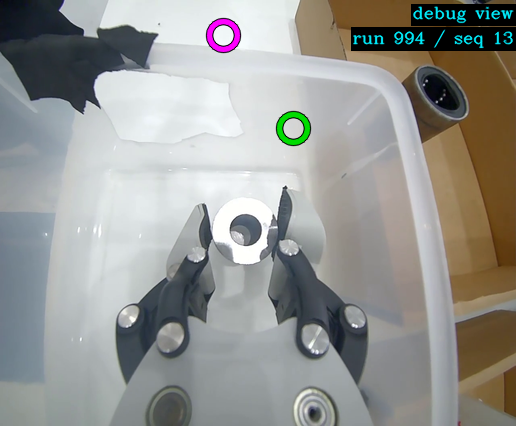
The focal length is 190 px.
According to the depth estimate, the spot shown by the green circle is 12.2 cm from the camera.
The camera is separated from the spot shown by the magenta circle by 21.0 cm.
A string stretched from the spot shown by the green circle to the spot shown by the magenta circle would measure 17.8 cm.
